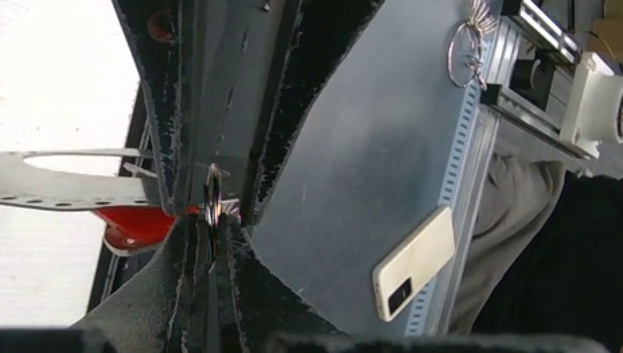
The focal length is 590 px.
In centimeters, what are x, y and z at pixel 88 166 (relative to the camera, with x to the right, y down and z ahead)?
(-15.8, -0.7, 39.5)

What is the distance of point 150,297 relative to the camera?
0.088 m

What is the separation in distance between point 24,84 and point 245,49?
0.195 meters

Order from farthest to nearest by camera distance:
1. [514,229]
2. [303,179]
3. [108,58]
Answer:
[514,229] > [303,179] > [108,58]

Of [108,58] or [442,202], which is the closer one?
[108,58]

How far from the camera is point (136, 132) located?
42.8cm

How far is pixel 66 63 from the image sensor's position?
37.3cm

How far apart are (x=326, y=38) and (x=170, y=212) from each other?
65mm

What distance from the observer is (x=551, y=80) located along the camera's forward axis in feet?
3.220

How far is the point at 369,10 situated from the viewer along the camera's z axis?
94 mm

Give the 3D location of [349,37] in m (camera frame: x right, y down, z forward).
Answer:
(0.006, -0.023, 0.098)

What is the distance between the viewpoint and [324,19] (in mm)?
95

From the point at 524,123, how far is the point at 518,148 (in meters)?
0.103

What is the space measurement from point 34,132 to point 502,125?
70.6 centimetres

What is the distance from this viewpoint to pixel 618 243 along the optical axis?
1025 mm

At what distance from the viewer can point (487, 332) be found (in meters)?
1.050

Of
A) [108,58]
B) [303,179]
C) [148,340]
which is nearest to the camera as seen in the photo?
[148,340]

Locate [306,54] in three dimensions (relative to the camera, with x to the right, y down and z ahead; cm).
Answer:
(-0.1, -2.1, 10.0)

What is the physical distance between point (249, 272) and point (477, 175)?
0.801 metres

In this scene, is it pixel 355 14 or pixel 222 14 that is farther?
pixel 222 14

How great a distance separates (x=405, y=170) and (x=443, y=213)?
109 mm

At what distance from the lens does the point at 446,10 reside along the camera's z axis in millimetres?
723

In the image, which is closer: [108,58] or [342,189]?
[108,58]
